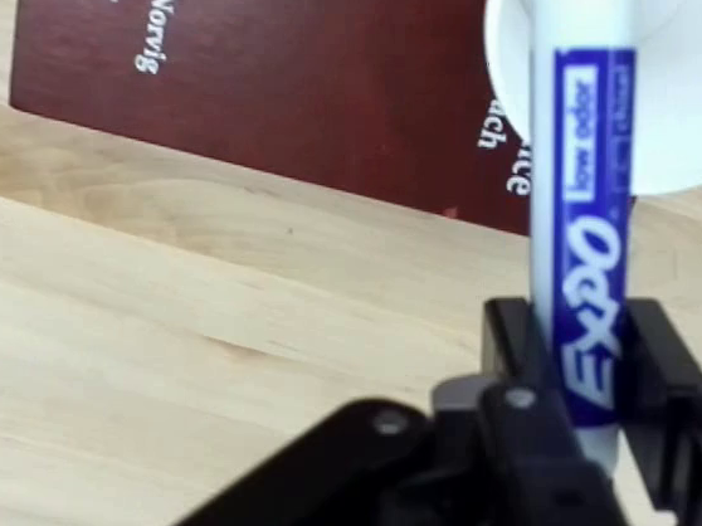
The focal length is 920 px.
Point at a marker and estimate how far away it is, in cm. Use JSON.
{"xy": [581, 97], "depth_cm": 14.9}
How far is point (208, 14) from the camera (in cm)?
33.7
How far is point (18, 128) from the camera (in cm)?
39.6
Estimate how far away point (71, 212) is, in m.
0.41
